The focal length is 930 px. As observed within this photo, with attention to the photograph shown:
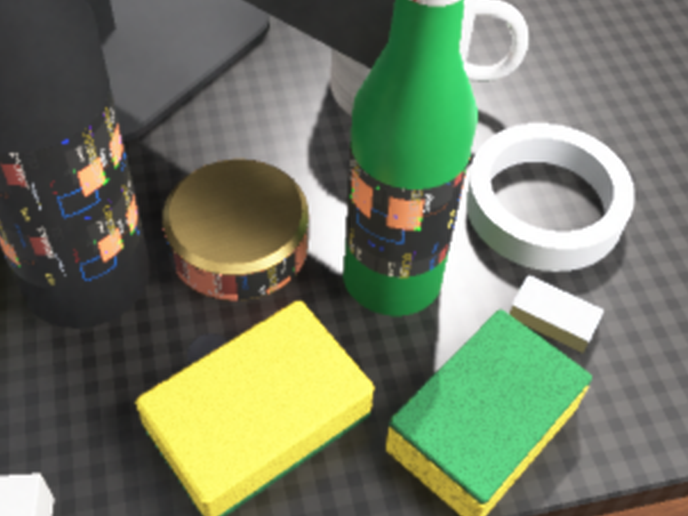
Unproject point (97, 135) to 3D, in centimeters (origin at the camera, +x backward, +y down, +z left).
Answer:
(-42.4, -5.6, 11.4)

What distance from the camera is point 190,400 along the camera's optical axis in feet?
1.535

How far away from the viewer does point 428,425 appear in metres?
0.463

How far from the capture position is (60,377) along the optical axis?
0.508 m

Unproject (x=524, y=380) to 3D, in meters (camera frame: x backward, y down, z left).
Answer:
(-0.480, 0.062, -0.091)

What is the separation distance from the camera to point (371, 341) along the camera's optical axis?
1.735 feet

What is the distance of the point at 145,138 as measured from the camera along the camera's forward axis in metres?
0.611

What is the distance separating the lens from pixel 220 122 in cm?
62.2

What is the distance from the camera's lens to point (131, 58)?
64.0cm

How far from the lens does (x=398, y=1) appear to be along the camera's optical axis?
0.383m

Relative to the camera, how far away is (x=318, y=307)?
54.0cm

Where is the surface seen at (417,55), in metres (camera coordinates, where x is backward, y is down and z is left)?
(-0.395, -0.087, -0.031)

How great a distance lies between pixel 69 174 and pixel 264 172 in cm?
15.0

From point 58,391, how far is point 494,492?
0.772ft
